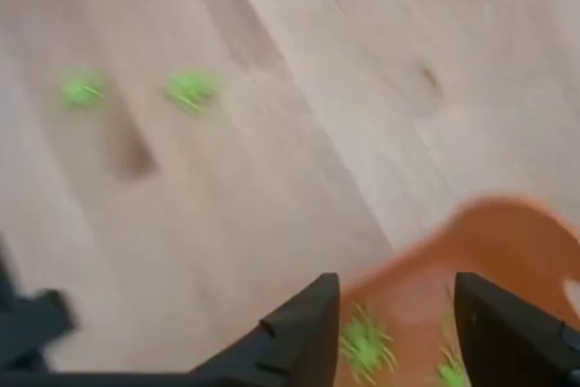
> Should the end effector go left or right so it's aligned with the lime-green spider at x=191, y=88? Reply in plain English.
With respect to the fingers, the lime-green spider at x=191, y=88 is located on the left.
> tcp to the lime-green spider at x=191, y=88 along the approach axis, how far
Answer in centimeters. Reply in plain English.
The along-axis distance from the fingertips to the lime-green spider at x=191, y=88 works out to 18.0 cm.
